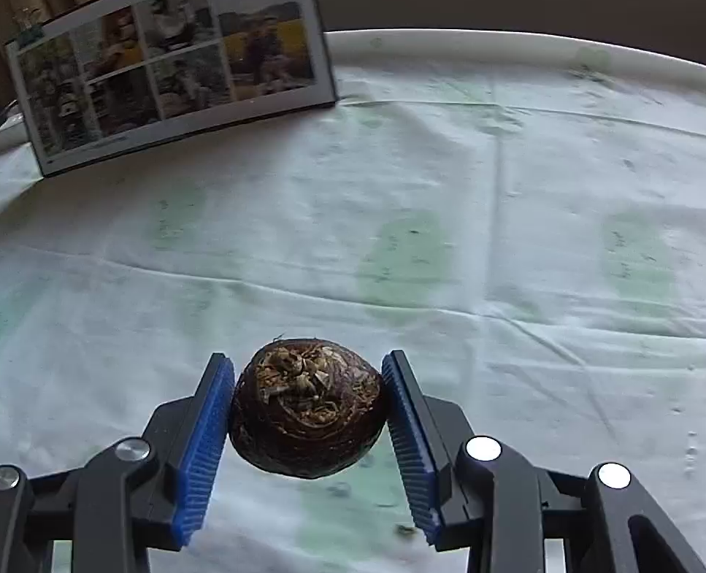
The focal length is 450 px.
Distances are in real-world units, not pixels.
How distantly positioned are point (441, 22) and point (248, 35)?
412 millimetres

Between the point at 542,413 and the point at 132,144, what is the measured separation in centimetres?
36.7

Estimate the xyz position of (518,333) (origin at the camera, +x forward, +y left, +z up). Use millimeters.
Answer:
(184, -71, -21)

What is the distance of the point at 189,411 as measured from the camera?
0.09 m

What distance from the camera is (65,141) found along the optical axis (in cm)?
33.6

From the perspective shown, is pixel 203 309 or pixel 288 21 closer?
pixel 203 309

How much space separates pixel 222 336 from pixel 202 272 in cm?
4.7

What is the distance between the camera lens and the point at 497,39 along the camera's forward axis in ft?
1.13

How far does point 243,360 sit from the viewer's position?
0.20 meters

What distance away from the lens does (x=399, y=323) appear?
7.80 inches

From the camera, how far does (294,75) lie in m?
0.33

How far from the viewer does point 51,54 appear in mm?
292

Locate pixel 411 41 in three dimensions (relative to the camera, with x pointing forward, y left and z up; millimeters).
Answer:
(366, -58, 221)

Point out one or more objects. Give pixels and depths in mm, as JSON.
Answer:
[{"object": "table", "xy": [568, 205], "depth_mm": 230}, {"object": "brown rough-skinned fruit", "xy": [306, 407], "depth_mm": 105}]

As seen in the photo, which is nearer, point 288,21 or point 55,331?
point 55,331

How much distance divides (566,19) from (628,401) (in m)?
0.61

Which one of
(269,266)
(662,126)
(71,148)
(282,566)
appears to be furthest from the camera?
(71,148)

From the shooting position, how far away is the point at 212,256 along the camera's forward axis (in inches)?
9.54
